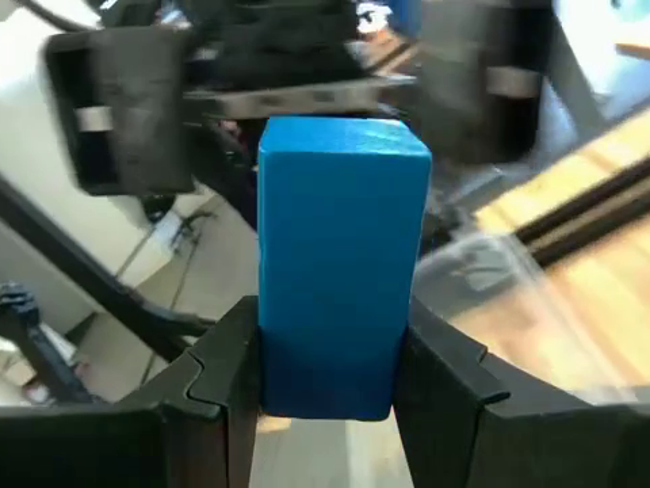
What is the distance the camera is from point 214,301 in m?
3.255

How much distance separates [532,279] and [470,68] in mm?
479

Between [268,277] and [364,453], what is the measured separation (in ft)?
1.694

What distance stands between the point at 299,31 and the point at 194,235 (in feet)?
15.291

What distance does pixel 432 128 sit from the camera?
16.8 centimetres

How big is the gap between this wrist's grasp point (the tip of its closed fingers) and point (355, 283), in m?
0.027

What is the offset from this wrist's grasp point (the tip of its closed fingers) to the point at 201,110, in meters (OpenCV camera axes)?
(-0.049, -0.069, 0.057)

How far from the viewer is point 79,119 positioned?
0.532ft

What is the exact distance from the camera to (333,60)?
0.173 meters

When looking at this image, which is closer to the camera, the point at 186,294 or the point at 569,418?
the point at 569,418

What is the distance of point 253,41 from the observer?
17.2 centimetres

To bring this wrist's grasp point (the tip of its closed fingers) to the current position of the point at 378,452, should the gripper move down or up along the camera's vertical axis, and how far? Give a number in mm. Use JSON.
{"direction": "down", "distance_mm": 226}

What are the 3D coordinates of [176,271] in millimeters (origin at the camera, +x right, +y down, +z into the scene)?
(-1465, 273, 4238)

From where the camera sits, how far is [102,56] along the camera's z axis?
0.149 metres

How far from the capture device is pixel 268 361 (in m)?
0.091

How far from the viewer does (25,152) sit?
113.92 inches

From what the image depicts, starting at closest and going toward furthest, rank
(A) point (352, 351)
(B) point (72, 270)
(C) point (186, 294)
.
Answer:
1. (A) point (352, 351)
2. (B) point (72, 270)
3. (C) point (186, 294)

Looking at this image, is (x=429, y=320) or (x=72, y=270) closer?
(x=429, y=320)

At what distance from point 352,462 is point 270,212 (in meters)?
0.531

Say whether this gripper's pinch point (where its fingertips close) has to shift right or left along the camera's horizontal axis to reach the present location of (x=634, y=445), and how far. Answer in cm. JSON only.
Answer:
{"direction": "right", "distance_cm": 2.5}

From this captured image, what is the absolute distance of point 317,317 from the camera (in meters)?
0.087

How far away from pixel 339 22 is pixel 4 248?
4.039 metres

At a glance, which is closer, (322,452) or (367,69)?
(367,69)

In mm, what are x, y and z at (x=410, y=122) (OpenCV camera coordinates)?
(32, -46, 171)

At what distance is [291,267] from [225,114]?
0.353 ft

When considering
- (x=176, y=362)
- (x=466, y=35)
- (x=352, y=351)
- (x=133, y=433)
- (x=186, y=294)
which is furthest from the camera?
(x=186, y=294)

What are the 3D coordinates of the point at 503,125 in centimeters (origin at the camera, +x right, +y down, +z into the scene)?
(6.4, -4.3, 16.6)
